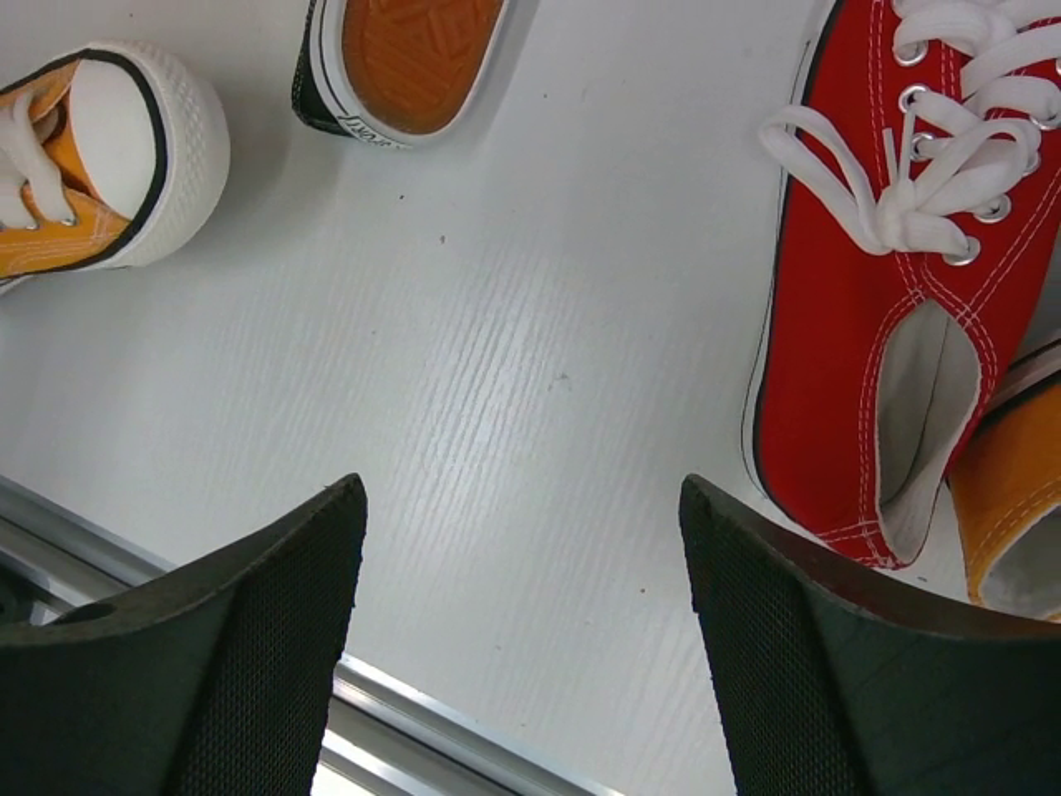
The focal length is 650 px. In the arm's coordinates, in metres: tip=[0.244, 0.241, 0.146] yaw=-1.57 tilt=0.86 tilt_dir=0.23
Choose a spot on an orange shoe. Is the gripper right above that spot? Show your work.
Orange shoe: at (111, 131)
Spot straight below the gripper: (603, 438)
Gap right in the picture ≈ -0.173 m
Gap up in the picture ≈ 0.120 m
Picture right, in the arm's axes = (cos(yaw), sin(yaw)) = (cos(-1.57), sin(-1.57)) = (0.001, -1.000)
Picture up, in the arm's axes = (-sin(yaw), cos(yaw)) = (1.000, 0.001)
Move = gap right × picture right + gap up × picture up = -0.173 × (0.001, -1.000) + 0.120 × (1.000, 0.001) = (0.120, 0.173) m
Goal = tip + move = (0.244, 0.241) + (0.120, 0.173) = (0.364, 0.414) m
Length of the move = √(0.120² + 0.173²) = 0.211 m
Lined up (within 0.02 m)? 0.211 ≥ 0.02, so no
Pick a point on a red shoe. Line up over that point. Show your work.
Red shoe: at (915, 247)
Spot straight below the gripper: (603, 438)
Gap right in the picture ≈ 0.106 m
Gap up in the picture ≈ 0.065 m
Picture right, in the arm's axes = (cos(yaw), sin(yaw)) = (cos(-1.57), sin(-1.57)) = (0.001, -1.000)
Picture up, in the arm's axes = (-sin(yaw), cos(yaw)) = (1.000, 0.001)
Move = gap right × picture right + gap up × picture up = 0.106 × (0.001, -1.000) + 0.065 × (1.000, 0.001) = (0.065, -0.106) m
Goal = tip + move = (0.244, 0.241) + (0.065, -0.106) = (0.309, 0.135) m
Length of the move = √(0.065² + (-0.106)²) = 0.124 m
Lined up to begin with (within 0.02 m)? 0.124 ≥ 0.02, so no
